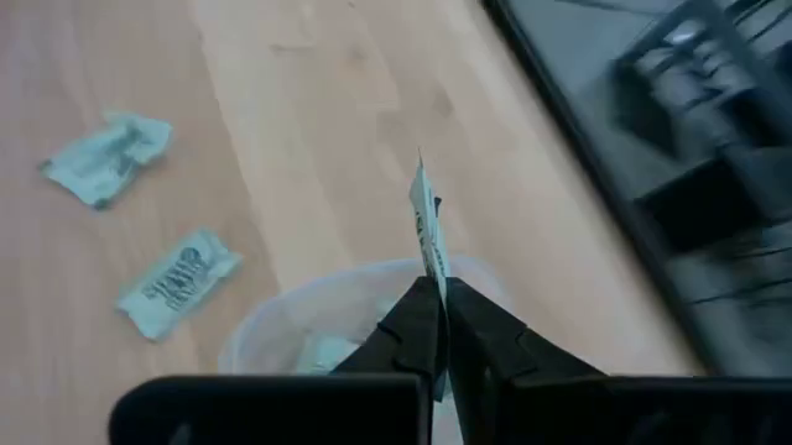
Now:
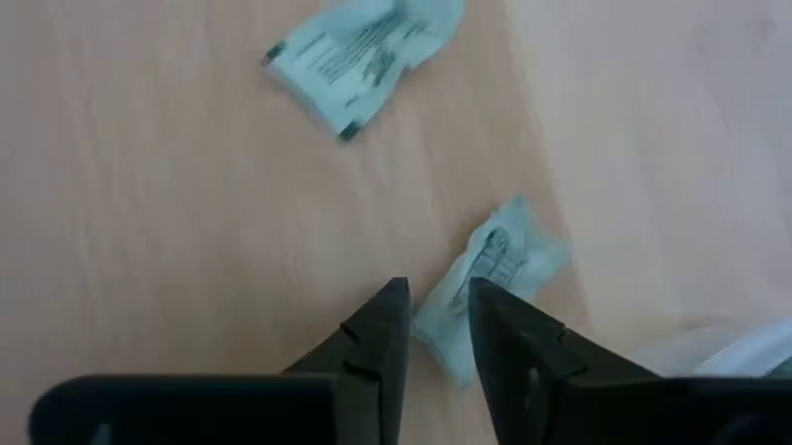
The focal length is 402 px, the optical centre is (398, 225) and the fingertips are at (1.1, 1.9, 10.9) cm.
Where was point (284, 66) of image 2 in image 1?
[49, 173]
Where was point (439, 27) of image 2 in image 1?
[157, 140]
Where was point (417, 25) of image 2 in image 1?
[145, 140]
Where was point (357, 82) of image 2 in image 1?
[104, 175]
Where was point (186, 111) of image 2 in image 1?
out of view
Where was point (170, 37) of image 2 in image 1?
out of view
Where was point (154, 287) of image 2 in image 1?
out of view
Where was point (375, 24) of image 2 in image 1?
[116, 142]
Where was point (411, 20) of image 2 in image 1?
[140, 137]
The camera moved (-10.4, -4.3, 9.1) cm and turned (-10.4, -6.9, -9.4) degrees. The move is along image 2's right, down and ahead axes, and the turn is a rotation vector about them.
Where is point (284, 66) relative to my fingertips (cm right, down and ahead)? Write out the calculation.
Match in image 1: (49, 173)
Lens distortion: small
With the camera's turn undone = (49, 173) rotated by (10.4, 6.9, 9.4) degrees = (129, 53)
Parallax in x = 129 - 284 = -155 px
Pixels from centre = 129 - 398 = -269 px
Depth = (focal length · move right - pixels from centre · move ahead) / parallax = (402 · (-10.4) - (-269) · 9.1) / (-155) = (-4180.8 - (-2447.9)) / (-155) = -1732.9 / (-155) = 11.2 cm
Right of the camera = (x - centre x) · depth / focal length = (284 - 398) · 11.2 / 402 = -3.2 cm
Down from the camera = (y - centre y) · depth / focal length = (66 - 225) · 11.2 / 402 = -4.4 cm
From the fingertips = (right, down, depth) - fingertips = (-3.2, -4.4, 11.2) - (1.1, 1.9, 10.9) = (-4.3, -6.3, 0.3) cm
Between the fingers? no
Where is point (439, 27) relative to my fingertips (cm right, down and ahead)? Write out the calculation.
Match in image 1: (157, 140)
Lens distortion: small
With the camera's turn undone = (157, 140) rotated by (10.4, 6.9, 9.4) degrees = (228, 33)
Parallax in x = 228 - 439 = -211 px
Pixels from centre = 228 - 398 = -170 px
Depth = (focal length · move right - pixels from centre · move ahead) / parallax = (402 · (-10.4) - (-170) · 9.1) / (-211) = (-4180.8 - (-1547)) / (-211) = -2633.8 / (-211) = 12.5 cm
Right of the camera = (x - centre x) · depth / focal length = (439 - 398) · 12.5 / 402 = 1.3 cm
Down from the camera = (y - centre y) · depth / focal length = (27 - 225) · 12.5 / 402 = -6.2 cm
From the fingertips = (right, down, depth) - fingertips = (1.3, -6.2, 12.5) - (1.1, 1.9, 10.9) = (0.2, -8.1, 1.6) cm
Between the fingers? no
